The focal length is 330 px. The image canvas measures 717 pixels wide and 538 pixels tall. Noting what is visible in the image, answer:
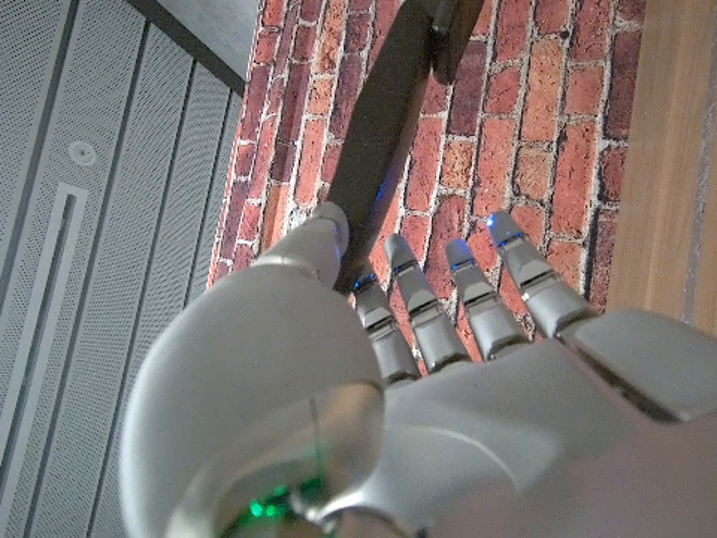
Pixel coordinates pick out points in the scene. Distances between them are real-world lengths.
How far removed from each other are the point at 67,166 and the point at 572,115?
1.43m

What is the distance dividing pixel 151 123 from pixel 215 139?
272 mm

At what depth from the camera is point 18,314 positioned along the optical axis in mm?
1105

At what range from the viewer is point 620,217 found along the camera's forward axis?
0.48 m

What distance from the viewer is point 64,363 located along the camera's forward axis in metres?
1.21

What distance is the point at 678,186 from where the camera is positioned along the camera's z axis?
0.31 metres

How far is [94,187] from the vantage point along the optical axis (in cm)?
122.9

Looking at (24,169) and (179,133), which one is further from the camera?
(179,133)

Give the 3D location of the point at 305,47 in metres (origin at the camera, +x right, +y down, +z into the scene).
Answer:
(-0.122, -0.491, 0.832)

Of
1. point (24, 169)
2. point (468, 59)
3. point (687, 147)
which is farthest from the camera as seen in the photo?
point (24, 169)

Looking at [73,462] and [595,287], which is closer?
[595,287]

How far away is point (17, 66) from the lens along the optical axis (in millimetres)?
1053

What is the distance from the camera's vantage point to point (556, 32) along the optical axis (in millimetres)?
588

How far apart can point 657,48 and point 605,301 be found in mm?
340

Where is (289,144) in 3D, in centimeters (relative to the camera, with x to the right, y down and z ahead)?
(-15.8, -27.0, 81.3)

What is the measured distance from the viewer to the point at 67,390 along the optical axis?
1223 millimetres

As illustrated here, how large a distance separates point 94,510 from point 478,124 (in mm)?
1766

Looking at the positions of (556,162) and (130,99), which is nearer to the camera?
(556,162)

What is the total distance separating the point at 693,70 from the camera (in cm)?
31.8

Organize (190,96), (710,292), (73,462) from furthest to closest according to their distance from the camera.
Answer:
(190,96) → (73,462) → (710,292)

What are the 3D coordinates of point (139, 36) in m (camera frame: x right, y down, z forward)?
(-0.769, -0.760, 1.294)

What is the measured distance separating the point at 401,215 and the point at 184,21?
4.284 feet

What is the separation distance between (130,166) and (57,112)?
226 mm
